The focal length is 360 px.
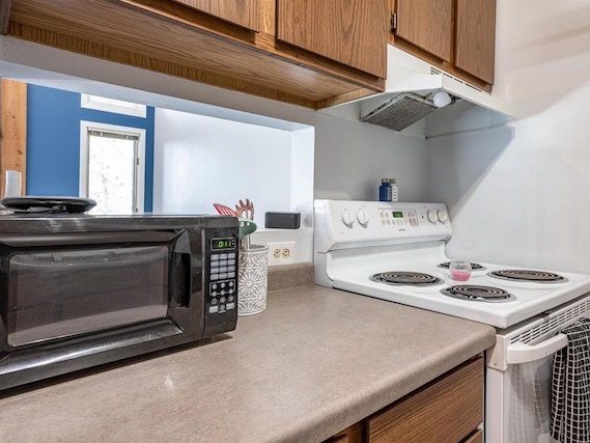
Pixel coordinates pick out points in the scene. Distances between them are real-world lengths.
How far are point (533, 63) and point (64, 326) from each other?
1.95m

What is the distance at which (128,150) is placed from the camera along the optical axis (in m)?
4.03

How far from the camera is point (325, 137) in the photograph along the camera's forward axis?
4.78 ft

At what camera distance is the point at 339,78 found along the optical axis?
1.05 m

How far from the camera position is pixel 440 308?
3.27 ft

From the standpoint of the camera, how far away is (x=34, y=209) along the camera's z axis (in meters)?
0.68

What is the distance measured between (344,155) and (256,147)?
645mm

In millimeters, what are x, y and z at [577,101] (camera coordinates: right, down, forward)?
(1154, -492, 1454)

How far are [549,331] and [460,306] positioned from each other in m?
0.33

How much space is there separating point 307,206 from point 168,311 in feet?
2.63

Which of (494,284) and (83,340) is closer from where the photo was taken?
(83,340)

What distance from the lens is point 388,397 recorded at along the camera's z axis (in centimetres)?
61

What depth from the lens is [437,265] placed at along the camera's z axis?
173 cm

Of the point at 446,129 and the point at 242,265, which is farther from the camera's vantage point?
the point at 446,129

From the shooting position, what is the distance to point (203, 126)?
3.20 metres

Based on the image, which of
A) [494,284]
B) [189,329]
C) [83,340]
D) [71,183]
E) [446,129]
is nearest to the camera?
[83,340]

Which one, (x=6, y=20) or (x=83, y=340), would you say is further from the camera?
(x=6, y=20)

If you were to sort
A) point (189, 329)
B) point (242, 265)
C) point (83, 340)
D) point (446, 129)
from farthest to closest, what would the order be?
point (446, 129)
point (242, 265)
point (189, 329)
point (83, 340)

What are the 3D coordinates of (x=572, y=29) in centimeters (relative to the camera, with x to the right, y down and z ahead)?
(115, -79, 147)

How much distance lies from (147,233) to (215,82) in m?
0.63

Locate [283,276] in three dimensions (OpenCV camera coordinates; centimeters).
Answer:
(-4, 20, 130)

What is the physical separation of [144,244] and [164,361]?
23 centimetres

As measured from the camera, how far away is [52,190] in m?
3.44
